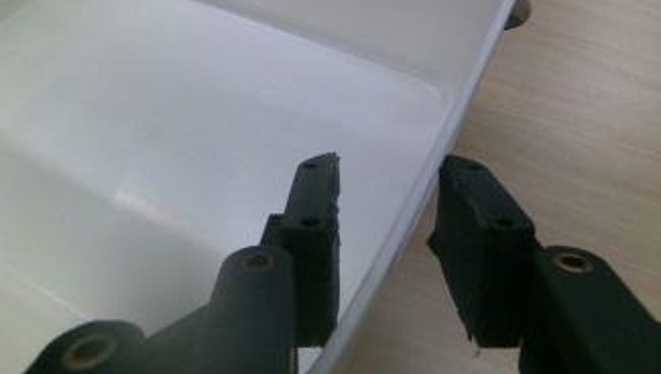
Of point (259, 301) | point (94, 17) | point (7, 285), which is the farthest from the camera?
point (94, 17)

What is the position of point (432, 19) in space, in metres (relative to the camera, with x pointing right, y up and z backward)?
(0.051, 0.084, -0.215)

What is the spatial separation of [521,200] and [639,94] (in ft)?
0.320

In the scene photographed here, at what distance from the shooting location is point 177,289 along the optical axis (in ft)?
0.604

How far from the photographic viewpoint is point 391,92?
9.37 inches

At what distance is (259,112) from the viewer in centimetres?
23.1

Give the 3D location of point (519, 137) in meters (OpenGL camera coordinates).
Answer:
(0.090, 0.024, -0.206)

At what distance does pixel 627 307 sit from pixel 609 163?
16.5cm

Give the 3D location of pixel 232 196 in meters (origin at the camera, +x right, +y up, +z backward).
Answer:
(-0.045, -0.004, -0.206)

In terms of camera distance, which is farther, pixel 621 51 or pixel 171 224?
pixel 621 51

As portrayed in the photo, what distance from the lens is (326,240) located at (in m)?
0.078

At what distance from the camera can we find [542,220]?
0.184 m

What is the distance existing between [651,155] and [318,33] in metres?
0.183

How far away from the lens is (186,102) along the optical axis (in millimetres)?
233

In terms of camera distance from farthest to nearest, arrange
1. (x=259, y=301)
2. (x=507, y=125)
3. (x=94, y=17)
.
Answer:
(x=94, y=17)
(x=507, y=125)
(x=259, y=301)

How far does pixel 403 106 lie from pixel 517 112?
57 mm

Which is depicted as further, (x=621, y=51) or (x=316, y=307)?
(x=621, y=51)

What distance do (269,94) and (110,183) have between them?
0.291ft

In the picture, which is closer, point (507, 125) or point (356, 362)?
point (356, 362)

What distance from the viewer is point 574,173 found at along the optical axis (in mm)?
195

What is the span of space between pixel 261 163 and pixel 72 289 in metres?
0.093

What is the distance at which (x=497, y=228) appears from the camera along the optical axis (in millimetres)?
76

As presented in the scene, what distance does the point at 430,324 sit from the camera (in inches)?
6.46
